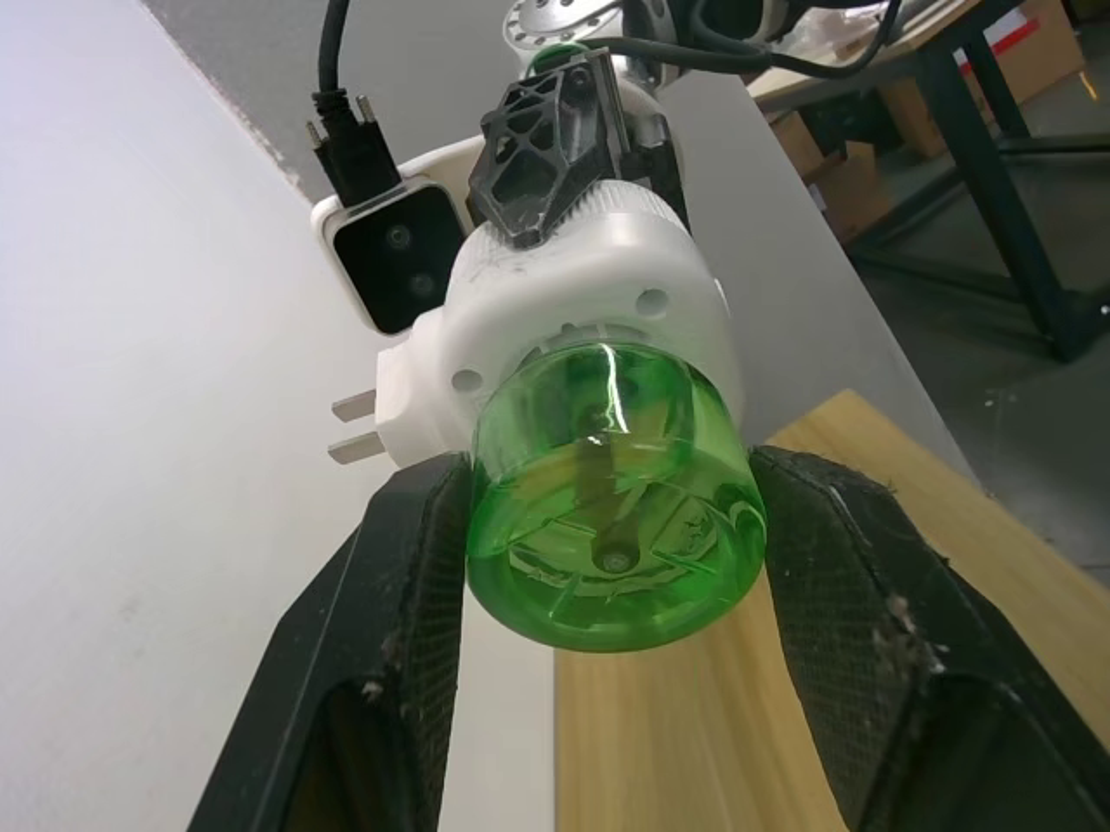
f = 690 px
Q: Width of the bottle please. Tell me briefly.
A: Close to 1.5 inches.
